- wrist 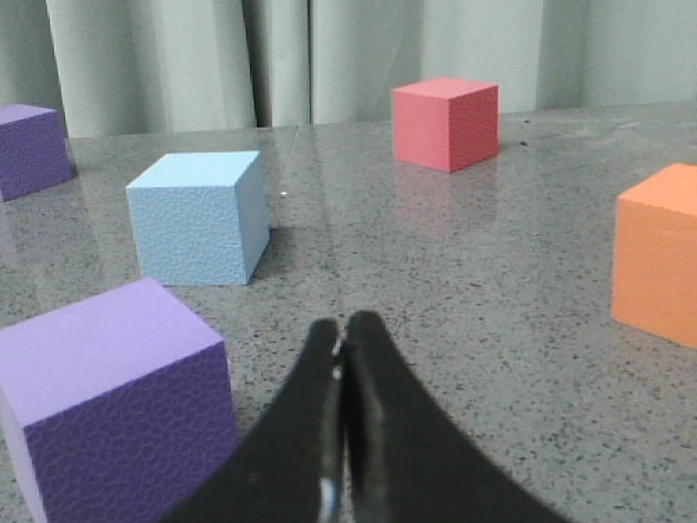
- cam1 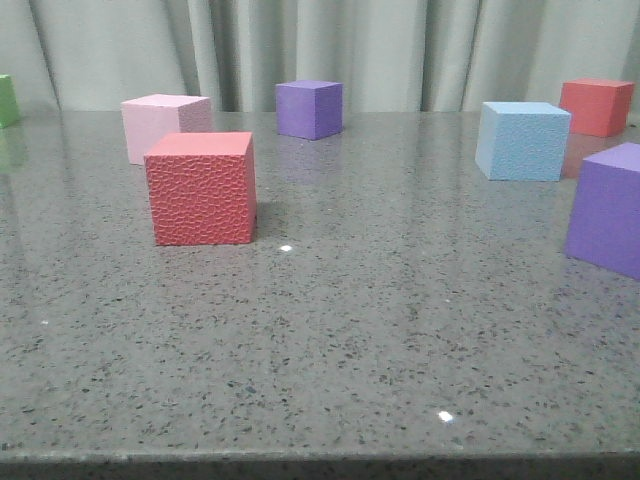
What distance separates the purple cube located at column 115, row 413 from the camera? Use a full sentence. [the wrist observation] As far as I can tell, the purple cube located at column 115, row 413 is 19.8 centimeters from the camera.
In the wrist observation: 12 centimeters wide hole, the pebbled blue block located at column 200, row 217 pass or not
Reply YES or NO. YES
